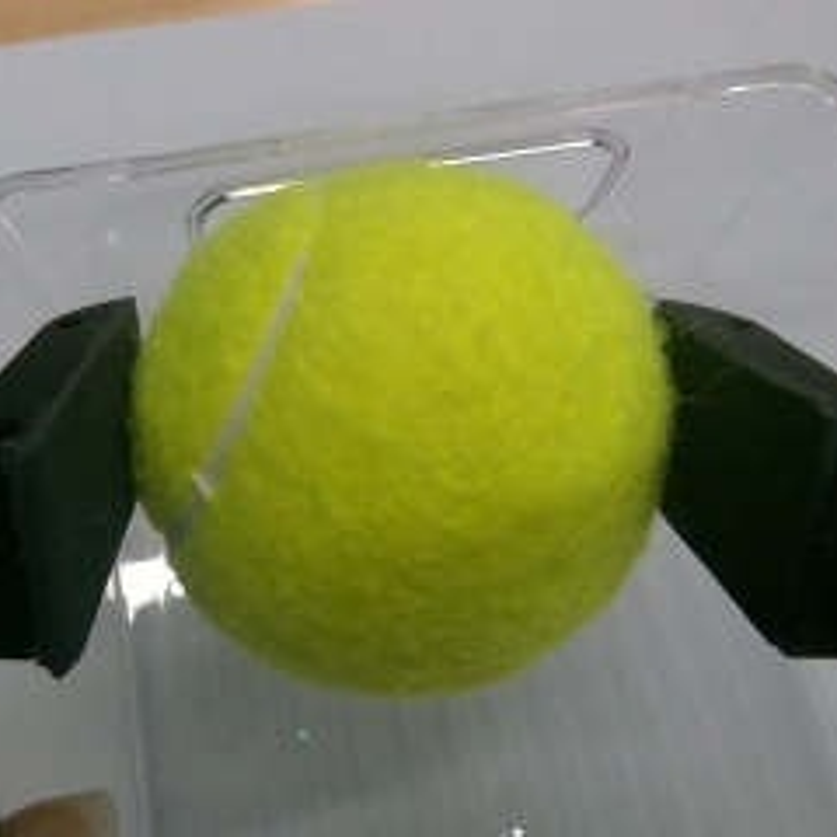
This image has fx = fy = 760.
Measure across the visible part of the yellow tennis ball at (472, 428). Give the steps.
Actual span ≈ 6.5 cm
Opposite edges: (137, 428), (671, 428)
Apparent span = 671 - 137 = 534 px
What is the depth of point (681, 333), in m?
0.098
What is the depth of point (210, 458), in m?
0.085
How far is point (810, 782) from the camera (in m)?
0.161
